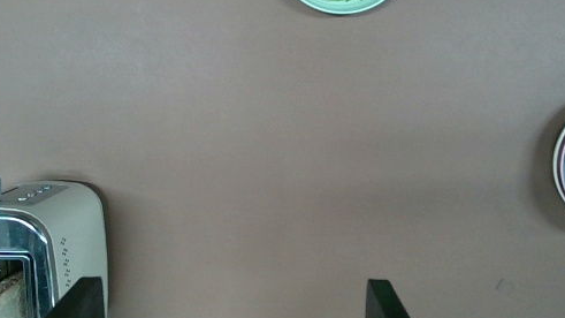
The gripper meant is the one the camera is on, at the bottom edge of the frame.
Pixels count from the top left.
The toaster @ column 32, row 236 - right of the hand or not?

no

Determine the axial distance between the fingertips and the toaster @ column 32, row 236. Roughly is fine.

About 33 cm, forward only.

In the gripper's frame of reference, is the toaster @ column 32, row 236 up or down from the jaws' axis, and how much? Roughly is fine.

You'd move 8 cm down.

